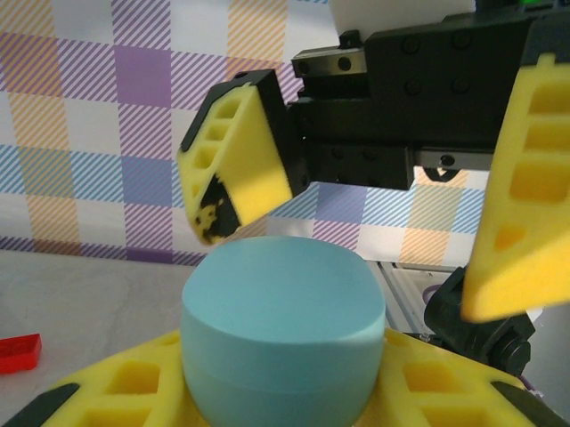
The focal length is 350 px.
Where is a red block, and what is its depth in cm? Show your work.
Location: (19, 350)
Endpoints: (17, 336), (22, 369)
Span in pixels = √((22 - 17)² + (369 - 336)²) = 33 px
Physical span ≈ 3.5 cm
Distance from the camera = focal length × physical span / span in pixels = 350 × 3.5 / 33 = 37.1 cm
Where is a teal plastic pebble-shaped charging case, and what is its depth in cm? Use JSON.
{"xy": [281, 326], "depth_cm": 5.3}
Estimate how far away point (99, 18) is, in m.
0.526
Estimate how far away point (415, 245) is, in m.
0.677
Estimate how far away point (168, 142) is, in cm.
59.8
